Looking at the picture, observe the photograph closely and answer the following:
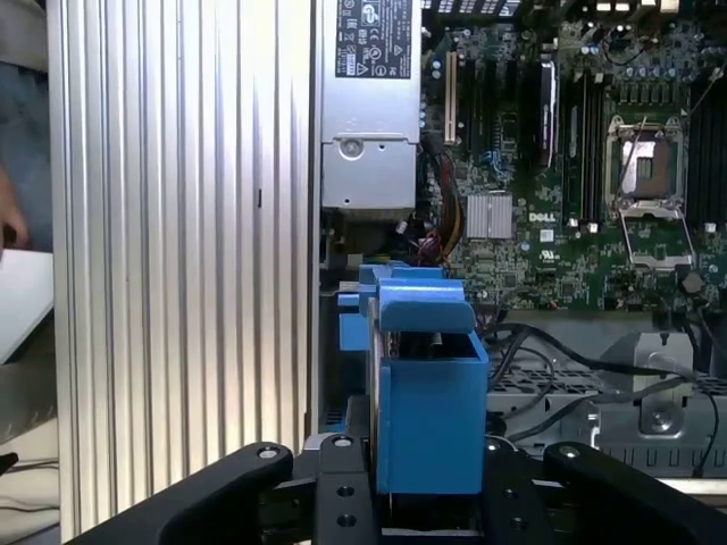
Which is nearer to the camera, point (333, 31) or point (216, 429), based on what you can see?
point (333, 31)

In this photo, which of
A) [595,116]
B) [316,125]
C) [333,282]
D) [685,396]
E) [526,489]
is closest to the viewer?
[526,489]

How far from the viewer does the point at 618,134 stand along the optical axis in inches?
17.19

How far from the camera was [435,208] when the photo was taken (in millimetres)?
444

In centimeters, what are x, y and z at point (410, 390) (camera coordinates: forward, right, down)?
(9.5, 1.0, 2.3)

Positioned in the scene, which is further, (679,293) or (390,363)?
(679,293)

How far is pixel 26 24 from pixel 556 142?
544 millimetres

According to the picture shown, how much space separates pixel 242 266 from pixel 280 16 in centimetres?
26.4

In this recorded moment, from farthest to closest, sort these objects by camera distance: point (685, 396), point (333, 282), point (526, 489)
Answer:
point (685, 396) > point (333, 282) > point (526, 489)

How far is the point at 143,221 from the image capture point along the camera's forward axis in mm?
468

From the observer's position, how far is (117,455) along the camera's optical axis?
18.64 inches

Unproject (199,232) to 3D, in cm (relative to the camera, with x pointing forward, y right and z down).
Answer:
(46.9, -17.1, -4.8)

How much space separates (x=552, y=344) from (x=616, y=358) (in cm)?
7.1

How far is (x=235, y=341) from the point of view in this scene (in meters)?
0.47

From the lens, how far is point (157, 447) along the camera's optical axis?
473 mm

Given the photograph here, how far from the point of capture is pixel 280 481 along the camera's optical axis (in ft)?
0.33

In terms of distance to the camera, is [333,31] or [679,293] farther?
[679,293]

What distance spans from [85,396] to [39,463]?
0.495 feet

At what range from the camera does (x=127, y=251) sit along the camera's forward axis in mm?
470

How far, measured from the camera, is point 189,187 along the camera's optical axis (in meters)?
0.47

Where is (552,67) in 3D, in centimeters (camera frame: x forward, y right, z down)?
(37.1, 15.8, -17.6)

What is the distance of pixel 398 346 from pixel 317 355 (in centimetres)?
21.2

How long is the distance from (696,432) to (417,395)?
398 mm
